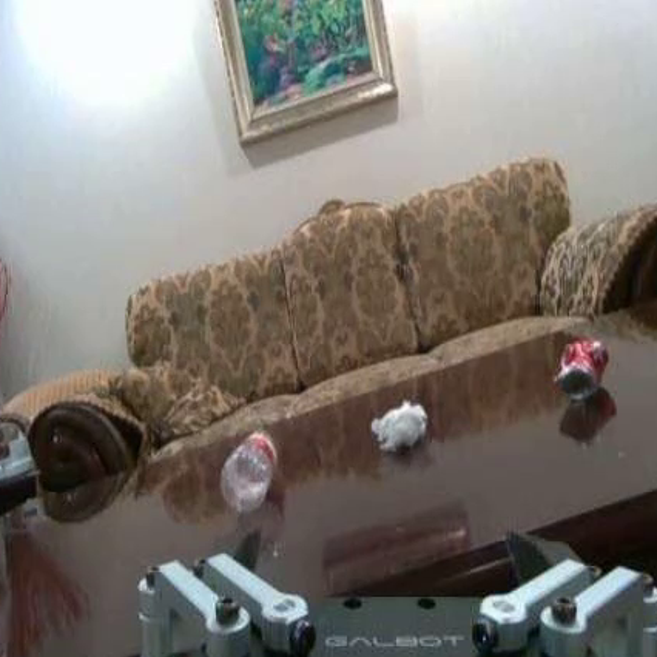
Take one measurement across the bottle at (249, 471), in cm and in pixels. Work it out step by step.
Real size ~ 6.2 cm
Opposite edges: (226, 463), (271, 479)
Size in pixels = sqrt((271 - 226)**2 + (479 - 463)**2) = 48 px
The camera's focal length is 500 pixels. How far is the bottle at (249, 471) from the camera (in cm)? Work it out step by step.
Distance from the camera = focal length * real size / size in pixels = 500 * 6.2 / 48 = 64.6 cm
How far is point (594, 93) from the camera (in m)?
2.402
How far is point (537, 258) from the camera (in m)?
2.115
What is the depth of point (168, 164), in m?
2.447
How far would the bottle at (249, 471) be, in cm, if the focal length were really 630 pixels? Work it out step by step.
Distance from the camera = focal length * real size / size in pixels = 630 * 6.2 / 48 = 81.4 cm
